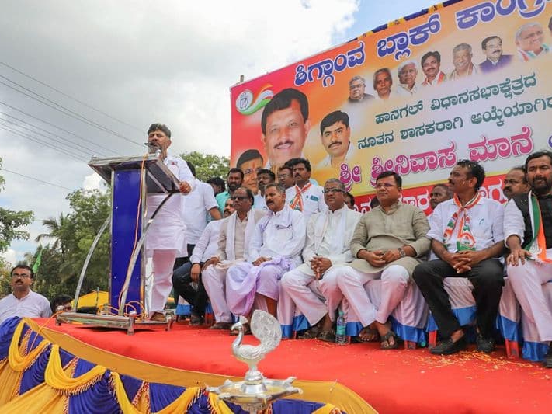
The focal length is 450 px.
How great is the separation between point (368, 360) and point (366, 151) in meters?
3.66

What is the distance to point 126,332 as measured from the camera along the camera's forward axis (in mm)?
3801

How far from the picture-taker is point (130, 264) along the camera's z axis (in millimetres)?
3716

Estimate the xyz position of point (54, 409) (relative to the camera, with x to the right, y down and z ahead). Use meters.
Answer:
(-1.75, 1.60, 3.62)

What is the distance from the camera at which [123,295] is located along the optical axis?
381 centimetres

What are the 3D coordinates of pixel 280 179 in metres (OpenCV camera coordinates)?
(0.06, -0.35, 5.87)

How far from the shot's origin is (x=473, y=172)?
3493mm

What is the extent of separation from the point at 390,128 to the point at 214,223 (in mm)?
2500

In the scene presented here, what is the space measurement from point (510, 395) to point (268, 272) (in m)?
2.50

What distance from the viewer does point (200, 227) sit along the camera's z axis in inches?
242

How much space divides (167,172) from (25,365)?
2.32 m

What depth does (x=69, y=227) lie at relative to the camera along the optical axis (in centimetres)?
2186

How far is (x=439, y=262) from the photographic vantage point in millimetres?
3218

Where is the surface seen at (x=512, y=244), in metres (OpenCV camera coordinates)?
(1.58, 0.25, 3.00)

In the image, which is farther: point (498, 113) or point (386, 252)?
point (498, 113)

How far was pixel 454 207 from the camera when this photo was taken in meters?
3.58

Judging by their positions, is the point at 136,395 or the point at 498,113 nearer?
the point at 136,395

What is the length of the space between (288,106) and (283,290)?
144 inches

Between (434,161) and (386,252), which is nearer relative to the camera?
(386,252)

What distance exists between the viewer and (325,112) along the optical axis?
21.0ft

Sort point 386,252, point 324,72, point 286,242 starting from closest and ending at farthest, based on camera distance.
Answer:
point 386,252 → point 286,242 → point 324,72

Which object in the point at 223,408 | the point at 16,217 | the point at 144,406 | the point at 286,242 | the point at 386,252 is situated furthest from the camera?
the point at 16,217

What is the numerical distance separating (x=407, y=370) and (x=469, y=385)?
44 cm
